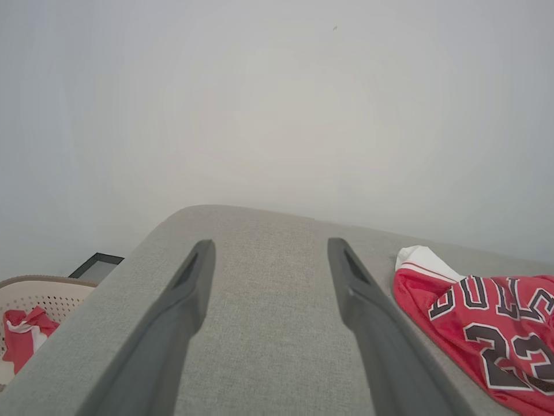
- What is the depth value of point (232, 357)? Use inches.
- Depth: 10.8 in.
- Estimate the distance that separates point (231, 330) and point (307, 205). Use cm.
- It's about 42.0 cm.
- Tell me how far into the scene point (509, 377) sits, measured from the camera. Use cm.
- The depth is 25.9 cm.
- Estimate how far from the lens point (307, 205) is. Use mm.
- Depth: 679 mm.
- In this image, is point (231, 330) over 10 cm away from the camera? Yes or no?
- yes
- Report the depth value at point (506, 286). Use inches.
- 11.9 in or so.
